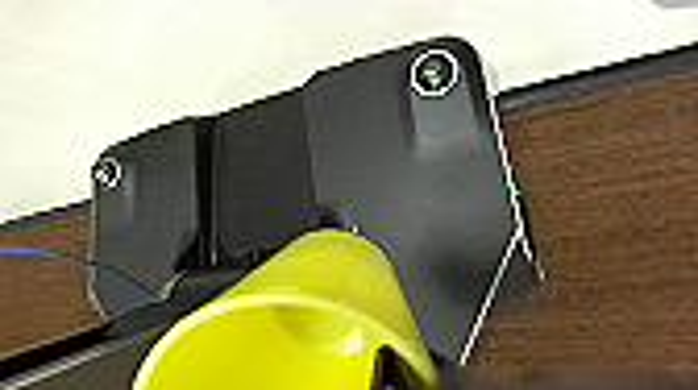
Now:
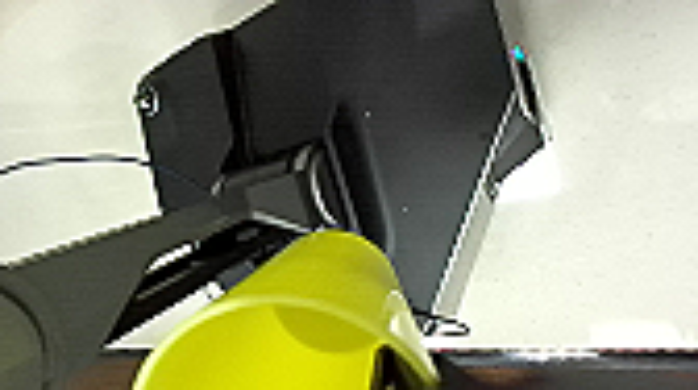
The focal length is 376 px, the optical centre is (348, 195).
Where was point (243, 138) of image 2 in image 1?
[209, 232]
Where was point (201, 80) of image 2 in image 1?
[173, 162]
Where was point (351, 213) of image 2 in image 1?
hidden
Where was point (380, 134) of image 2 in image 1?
hidden
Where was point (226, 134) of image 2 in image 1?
[191, 223]
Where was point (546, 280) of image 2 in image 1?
out of view
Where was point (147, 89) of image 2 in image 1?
[110, 161]
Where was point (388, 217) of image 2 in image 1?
hidden
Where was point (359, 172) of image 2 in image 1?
hidden
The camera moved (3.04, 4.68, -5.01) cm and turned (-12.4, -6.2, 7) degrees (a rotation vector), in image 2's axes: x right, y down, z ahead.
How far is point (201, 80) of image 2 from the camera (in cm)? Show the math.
In image 1: (173, 162)
Lens distortion: small
Corrected for the turn = (173, 162) rotated by (12.4, 6.2, -7) degrees = (207, 100)
Shift in y = 100 - 80 = 20 px
Pixels from centre = 100 - 195 = -95 px
Depth = (focal length * move down - pixels from centre * move ahead) / shift = (376 * 4.68 - (-95) * (-5.01)) / 20 = (1759.68 - 475.95) / 20 = 1283.73 / 20 = 64.2 cm
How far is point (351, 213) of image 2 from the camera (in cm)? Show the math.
In image 1: hidden, so can't triangulate
Estimated depth ~ 47.9 cm
